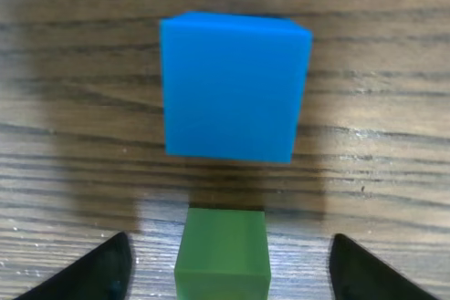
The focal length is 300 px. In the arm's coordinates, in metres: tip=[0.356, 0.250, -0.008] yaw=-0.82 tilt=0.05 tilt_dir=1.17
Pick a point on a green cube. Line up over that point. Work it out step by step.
Green cube: at (224, 262)
Going straight down, the gripper lands at: (231, 248)
Error right in the image ~ -0.002 m
Error up in the image ~ 0.008 m (measured in the arm's xy plane; from this camera angle, the point appears below the landing spot)
Image right, in the arm's axes = (cos(yaw), sin(yaw)) = (cos(-0.82), sin(-0.82)) = (0.682, -0.731)
Image up, in the arm's axes = (-sin(yaw), cos(yaw)) = (0.731, 0.682)
Move = error right * image right + error up * image up = -0.002 * (0.682, -0.731) + 0.008 * (0.731, 0.682) = (0.004, 0.007) m
New position = tip + move = (0.356, 0.250) + (0.004, 0.007) = (0.360, 0.257) m
Length of the move = sqrt(0.004**2 + 0.007**2) = 0.008 m
Lined up already (within 0.02 m)? 0.008 < 0.02, so yes
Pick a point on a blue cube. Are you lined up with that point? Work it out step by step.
Blue cube: at (236, 85)
Going straight down, the gripper lands at: (231, 248)
Error right in the image ~ 0.000 m
Error up in the image ~ 0.059 m
Image right, in the arm's axes = (cos(yaw), sin(yaw)) = (cos(-0.82), sin(-0.82)) = (0.682, -0.731)
Image up, in the arm's axes = (-sin(yaw), cos(yaw)) = (0.731, 0.682)
Move = error right * image right + error up * image up = 0.000 * (0.682, -0.731) + 0.059 * (0.731, 0.682) = (0.043, 0.040) m
New position = tip + move = (0.356, 0.250) + (0.043, 0.040) = (0.399, 0.290) m
Length of the move = sqrt(0.043**2 + 0.040**2) = 0.059 m
Lined up (within 0.02 m)? 0.059 >= 0.02, so no
